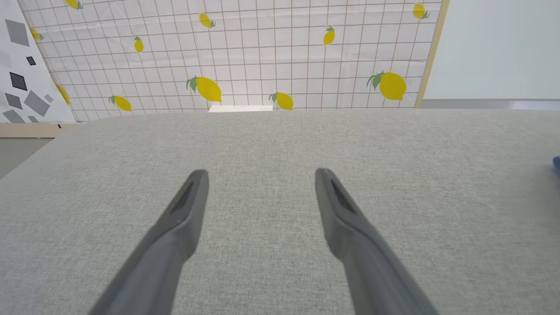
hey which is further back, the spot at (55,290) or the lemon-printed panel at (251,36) The lemon-printed panel at (251,36).
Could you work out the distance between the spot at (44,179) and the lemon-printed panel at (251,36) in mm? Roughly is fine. 679 mm.
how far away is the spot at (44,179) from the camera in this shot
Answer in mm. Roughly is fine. 277 mm.
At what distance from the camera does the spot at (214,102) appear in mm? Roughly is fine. 934 mm.
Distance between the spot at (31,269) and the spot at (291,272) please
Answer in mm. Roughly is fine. 199 mm.
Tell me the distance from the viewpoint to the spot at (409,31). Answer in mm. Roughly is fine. 789 mm.
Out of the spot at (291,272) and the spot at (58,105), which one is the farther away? The spot at (58,105).
